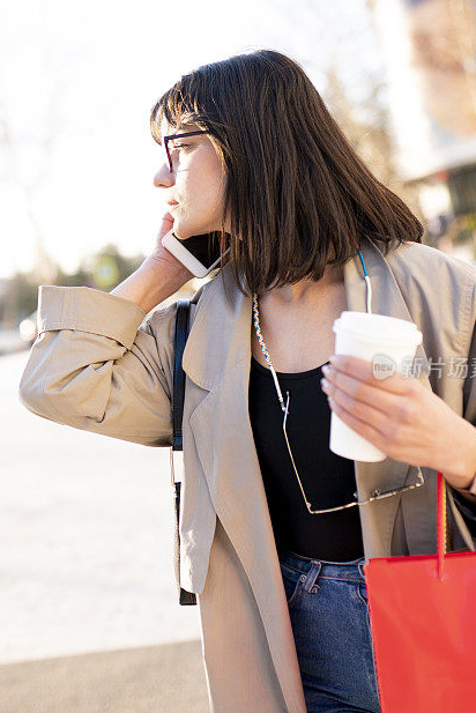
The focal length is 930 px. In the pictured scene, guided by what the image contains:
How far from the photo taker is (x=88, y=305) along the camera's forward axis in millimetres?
2044

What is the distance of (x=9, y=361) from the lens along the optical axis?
114ft

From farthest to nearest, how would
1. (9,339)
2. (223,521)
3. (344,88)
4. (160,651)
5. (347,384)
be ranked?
1. (9,339)
2. (344,88)
3. (160,651)
4. (223,521)
5. (347,384)

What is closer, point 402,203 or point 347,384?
point 347,384

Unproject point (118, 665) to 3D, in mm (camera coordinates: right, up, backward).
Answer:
(-534, -1378, -4130)

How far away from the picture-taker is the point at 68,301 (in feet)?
6.72

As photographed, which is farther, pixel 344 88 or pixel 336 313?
pixel 344 88

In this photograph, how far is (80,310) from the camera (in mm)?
2042

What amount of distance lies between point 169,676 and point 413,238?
2630 millimetres

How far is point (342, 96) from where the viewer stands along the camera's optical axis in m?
21.5

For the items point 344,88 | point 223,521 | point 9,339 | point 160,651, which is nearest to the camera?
point 223,521

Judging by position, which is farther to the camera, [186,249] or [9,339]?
[9,339]

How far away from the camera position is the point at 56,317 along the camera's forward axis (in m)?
2.05

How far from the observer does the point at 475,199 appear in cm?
3986

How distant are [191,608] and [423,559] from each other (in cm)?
335

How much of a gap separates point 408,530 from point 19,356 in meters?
37.0

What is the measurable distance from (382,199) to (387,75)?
128 ft

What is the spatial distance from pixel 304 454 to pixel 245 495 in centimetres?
14

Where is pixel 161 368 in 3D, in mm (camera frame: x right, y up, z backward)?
(-174, -26, -2107)

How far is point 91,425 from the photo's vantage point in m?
2.03

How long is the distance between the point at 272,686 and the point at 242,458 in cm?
47

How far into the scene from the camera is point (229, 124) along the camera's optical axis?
1.89 metres

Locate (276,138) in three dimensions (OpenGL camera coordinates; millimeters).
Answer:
(79, 444, -1889)
